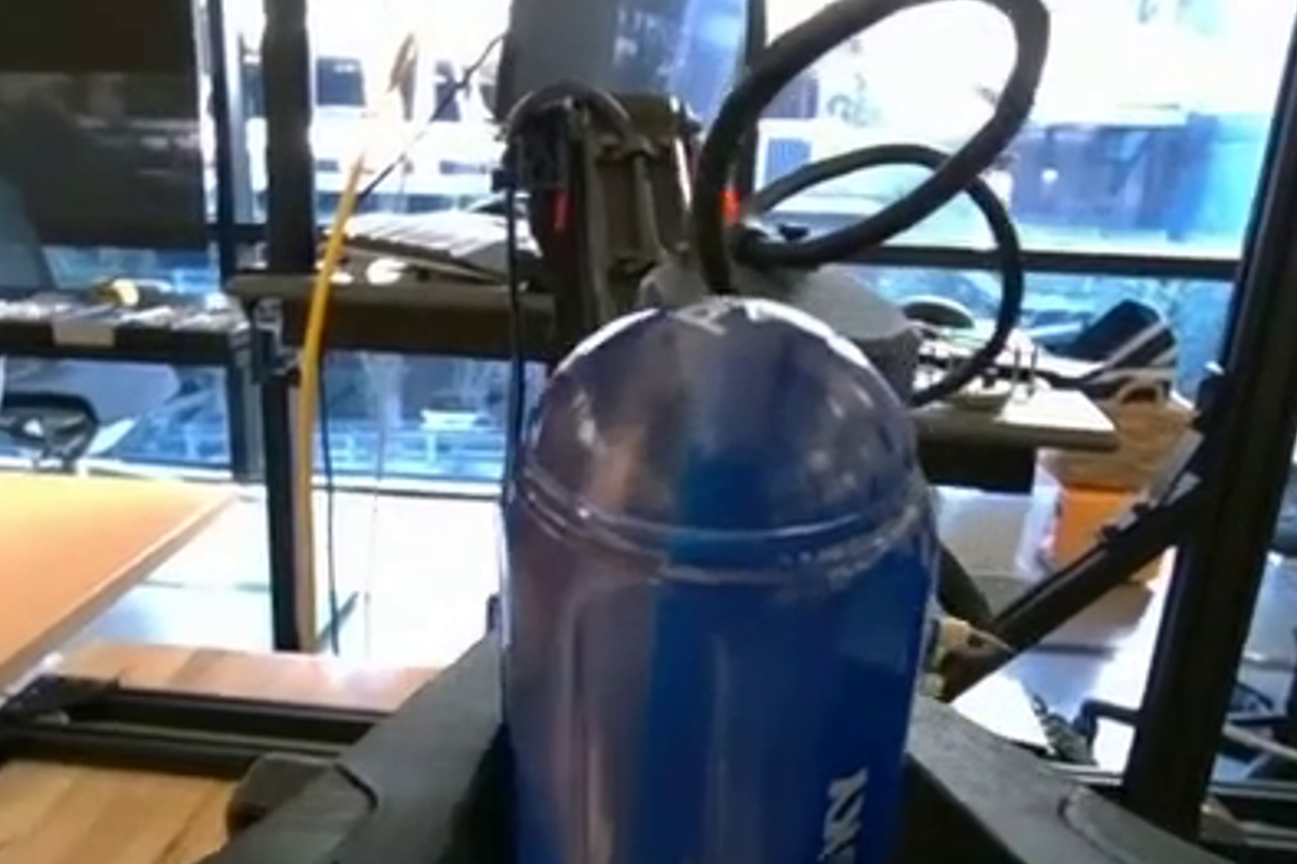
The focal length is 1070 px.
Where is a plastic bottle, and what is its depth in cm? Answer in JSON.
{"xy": [727, 632], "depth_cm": 6.8}
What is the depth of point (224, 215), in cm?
333.6
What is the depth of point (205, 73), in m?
3.202
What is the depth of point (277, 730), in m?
0.736
